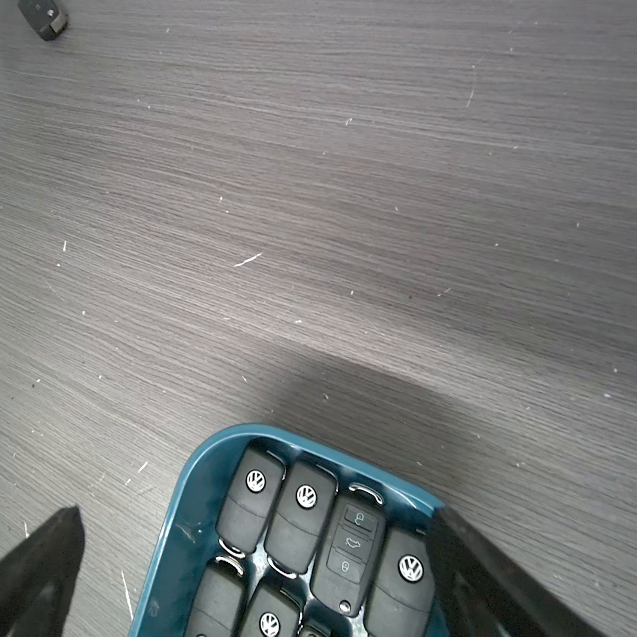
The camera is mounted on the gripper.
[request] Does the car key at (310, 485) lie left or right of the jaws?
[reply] Right
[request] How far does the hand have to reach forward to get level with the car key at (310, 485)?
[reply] Approximately 89 millimeters
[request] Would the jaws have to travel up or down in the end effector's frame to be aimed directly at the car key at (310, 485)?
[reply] Down
